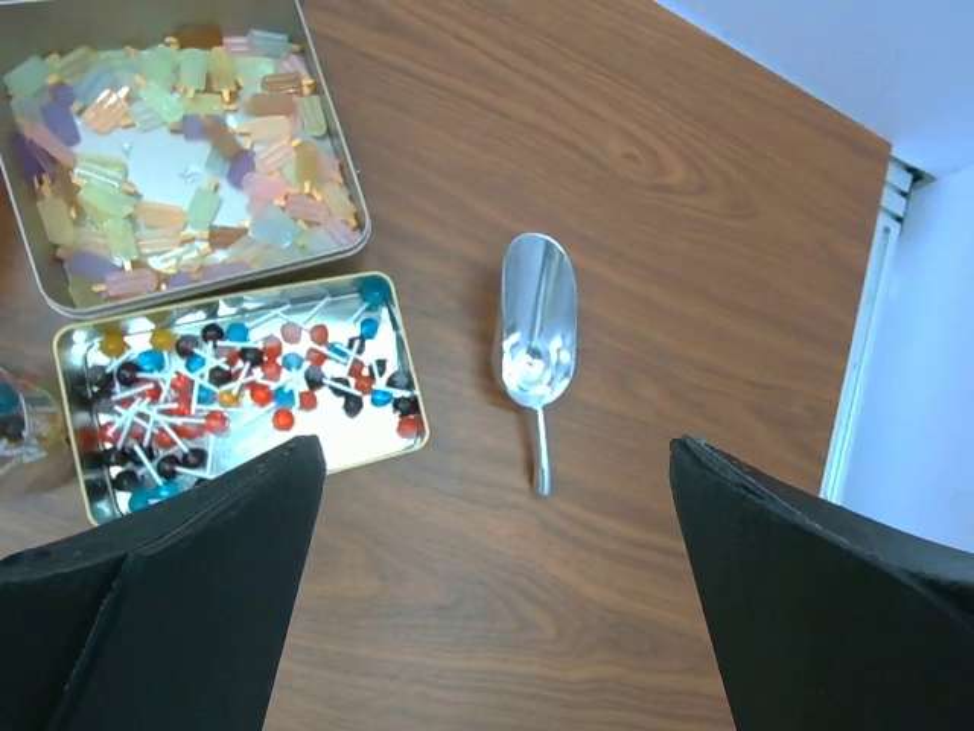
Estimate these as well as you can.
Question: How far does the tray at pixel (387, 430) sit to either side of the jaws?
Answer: Looks like 7.5 centimeters left.

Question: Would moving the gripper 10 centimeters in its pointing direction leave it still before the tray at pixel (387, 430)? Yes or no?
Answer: Yes.

